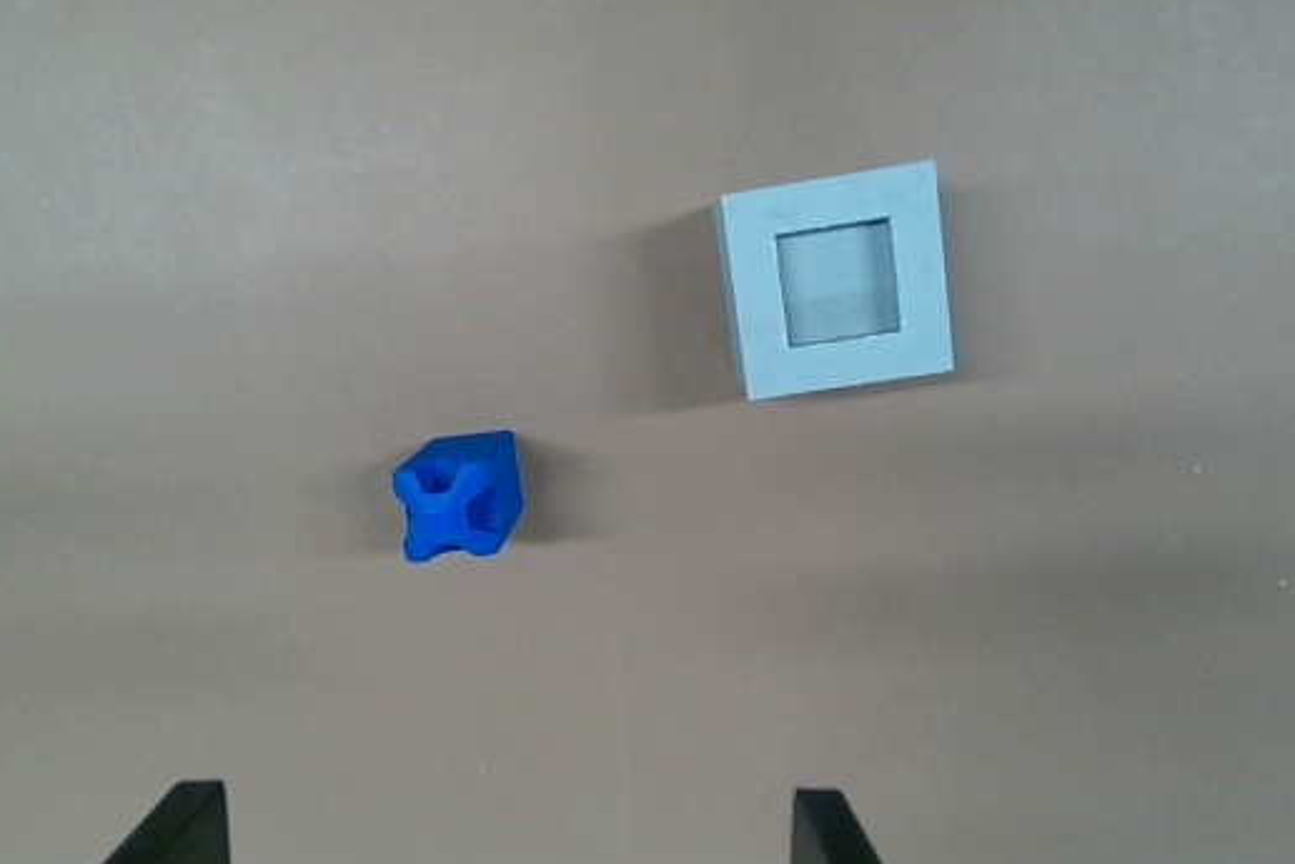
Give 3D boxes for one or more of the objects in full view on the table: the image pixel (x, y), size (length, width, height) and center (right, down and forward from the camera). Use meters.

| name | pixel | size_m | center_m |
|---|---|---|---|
| blue plastic block | [459, 492] | [0.052, 0.046, 0.094] | [-0.087, 0.026, 0.472] |

